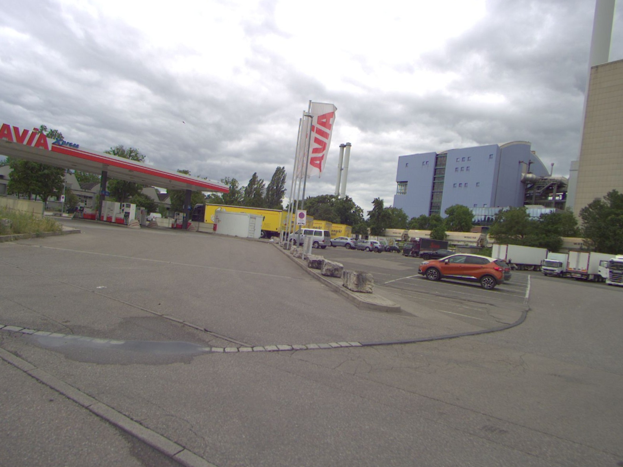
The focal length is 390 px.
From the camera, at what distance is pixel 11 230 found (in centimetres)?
1250

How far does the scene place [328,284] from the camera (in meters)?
12.7

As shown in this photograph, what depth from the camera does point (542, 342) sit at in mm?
7719

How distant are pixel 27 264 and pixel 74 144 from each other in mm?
22390

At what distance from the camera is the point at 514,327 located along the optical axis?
912 centimetres

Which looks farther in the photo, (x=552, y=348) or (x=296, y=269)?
(x=296, y=269)

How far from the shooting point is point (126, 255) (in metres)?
13.0

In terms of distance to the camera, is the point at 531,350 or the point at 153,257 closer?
the point at 531,350

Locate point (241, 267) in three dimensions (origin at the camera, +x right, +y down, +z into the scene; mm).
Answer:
(-2691, 1252, 14588)

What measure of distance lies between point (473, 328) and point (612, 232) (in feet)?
259

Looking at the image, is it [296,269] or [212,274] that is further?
[296,269]

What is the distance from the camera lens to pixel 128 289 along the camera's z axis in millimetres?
7509

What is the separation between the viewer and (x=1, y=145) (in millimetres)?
26891

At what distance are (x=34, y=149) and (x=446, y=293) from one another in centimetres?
2904

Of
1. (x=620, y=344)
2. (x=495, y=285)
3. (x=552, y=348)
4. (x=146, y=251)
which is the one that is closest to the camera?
(x=552, y=348)

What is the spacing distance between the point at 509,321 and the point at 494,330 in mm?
2237

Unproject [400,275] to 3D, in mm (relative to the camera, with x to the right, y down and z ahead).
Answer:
(4775, 2206, 21377)

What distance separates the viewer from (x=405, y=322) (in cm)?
776

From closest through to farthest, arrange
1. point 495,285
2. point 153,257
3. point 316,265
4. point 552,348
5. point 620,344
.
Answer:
1. point 552,348
2. point 620,344
3. point 153,257
4. point 316,265
5. point 495,285

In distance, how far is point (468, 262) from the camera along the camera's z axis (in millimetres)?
20060

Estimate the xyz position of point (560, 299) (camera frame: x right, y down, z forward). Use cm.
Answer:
(1161, 298, 1885)

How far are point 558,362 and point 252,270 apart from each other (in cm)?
1020

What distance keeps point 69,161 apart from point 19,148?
172 inches
